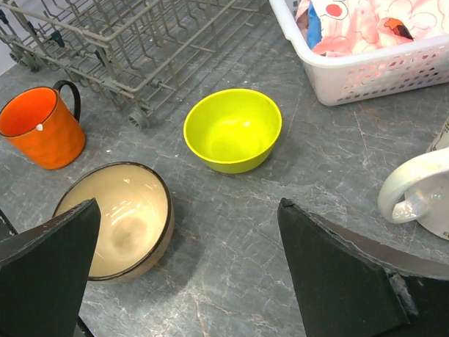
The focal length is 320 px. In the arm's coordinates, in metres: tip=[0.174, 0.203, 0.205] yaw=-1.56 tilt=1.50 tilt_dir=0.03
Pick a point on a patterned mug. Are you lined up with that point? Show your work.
Patterned mug: pixel (448, 181)
Where the gripper would land, going straight down: (235, 301)
Gap right in the picture ≈ 0.179 m
Gap up in the picture ≈ 0.059 m
Picture right, in the arm's axes = (cos(yaw), sin(yaw)) = (cos(-1.56), sin(-1.56)) = (0.011, -1.000)
Picture up, in the arm's axes = (-sin(yaw), cos(yaw)) = (1.000, 0.011)
Move = gap right * picture right + gap up * picture up = 0.179 * (0.011, -1.000) + 0.059 * (1.000, 0.011) = (0.061, -0.178) m
New position = tip + move = (0.174, 0.203) + (0.061, -0.178) = (0.235, 0.025) m
Length of the move = sqrt(0.061^2 + (-0.178)^2) = 0.188 m
Lined up (within 0.02 m)? 0.188 >= 0.02, so no
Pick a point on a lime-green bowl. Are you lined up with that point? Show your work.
Lime-green bowl: pixel (232, 122)
Where the gripper would land, going straight down: (235, 301)
Gap right in the picture ≈ 0.015 m
Gap up in the picture ≈ 0.217 m
Picture right, in the arm's axes = (cos(yaw), sin(yaw)) = (cos(-1.56), sin(-1.56)) = (0.011, -1.000)
Picture up, in the arm's axes = (-sin(yaw), cos(yaw)) = (1.000, 0.011)
Move = gap right * picture right + gap up * picture up = 0.015 * (0.011, -1.000) + 0.217 * (1.000, 0.011) = (0.217, -0.013) m
New position = tip + move = (0.174, 0.203) + (0.217, -0.013) = (0.391, 0.190) m
Length of the move = sqrt(0.217^2 + (-0.013)^2) = 0.217 m
Lined up (within 0.02 m)? 0.217 >= 0.02, so no
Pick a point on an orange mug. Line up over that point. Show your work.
Orange mug: pixel (34, 110)
Where the gripper would land, going straight down: (235, 301)
Gap right in the picture ≈ -0.253 m
Gap up in the picture ≈ 0.250 m
Picture right, in the arm's axes = (cos(yaw), sin(yaw)) = (cos(-1.56), sin(-1.56)) = (0.011, -1.000)
Picture up, in the arm's axes = (-sin(yaw), cos(yaw)) = (1.000, 0.011)
Move = gap right * picture right + gap up * picture up = -0.253 * (0.011, -1.000) + 0.250 * (1.000, 0.011) = (0.247, 0.256) m
New position = tip + move = (0.174, 0.203) + (0.247, 0.256) = (0.421, 0.459) m
Length of the move = sqrt(0.247^2 + 0.256^2) = 0.356 m
Lined up before moving (within 0.02 m)? 0.356 >= 0.02, so no
